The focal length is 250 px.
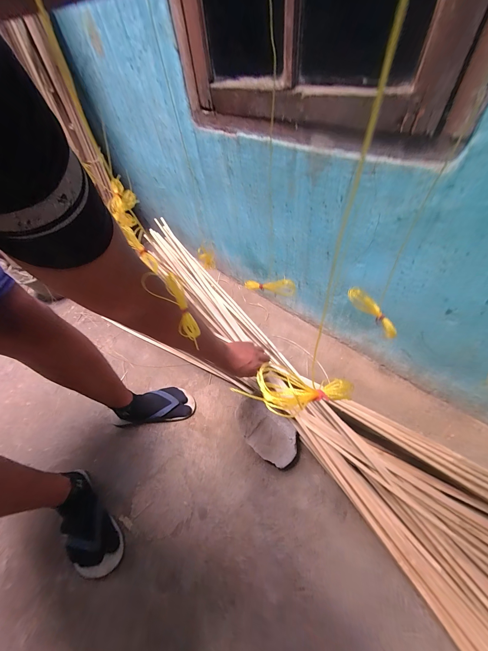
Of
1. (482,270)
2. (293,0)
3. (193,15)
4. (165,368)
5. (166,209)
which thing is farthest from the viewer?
(166,209)

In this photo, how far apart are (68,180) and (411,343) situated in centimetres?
82.8

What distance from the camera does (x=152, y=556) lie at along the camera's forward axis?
2.047ft

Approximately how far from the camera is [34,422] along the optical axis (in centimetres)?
86.6

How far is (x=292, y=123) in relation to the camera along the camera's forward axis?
557mm

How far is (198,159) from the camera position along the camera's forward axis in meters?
0.797

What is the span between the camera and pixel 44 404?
35.22 inches

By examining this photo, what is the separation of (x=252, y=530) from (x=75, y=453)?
1.962 ft

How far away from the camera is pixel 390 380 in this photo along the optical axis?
81.9cm

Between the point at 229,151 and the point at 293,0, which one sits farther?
the point at 229,151

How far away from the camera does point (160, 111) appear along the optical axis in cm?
76.5

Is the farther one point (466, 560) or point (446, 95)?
point (466, 560)

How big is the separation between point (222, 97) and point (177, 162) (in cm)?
33.8

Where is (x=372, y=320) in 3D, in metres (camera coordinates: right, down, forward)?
(0.390, -0.017, 0.750)

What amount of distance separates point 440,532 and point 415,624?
0.193 meters

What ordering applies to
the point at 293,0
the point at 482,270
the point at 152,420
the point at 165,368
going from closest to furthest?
the point at 293,0 → the point at 482,270 → the point at 152,420 → the point at 165,368

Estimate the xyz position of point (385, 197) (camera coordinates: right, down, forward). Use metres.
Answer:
(0.299, -0.270, 0.521)

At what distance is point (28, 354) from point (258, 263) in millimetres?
732

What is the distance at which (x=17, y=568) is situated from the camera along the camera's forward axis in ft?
2.066

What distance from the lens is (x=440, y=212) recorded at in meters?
0.470

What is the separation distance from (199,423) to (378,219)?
76.0 centimetres

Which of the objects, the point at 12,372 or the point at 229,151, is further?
the point at 12,372

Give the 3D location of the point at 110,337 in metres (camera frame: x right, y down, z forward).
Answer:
(-0.570, 0.053, 1.056)
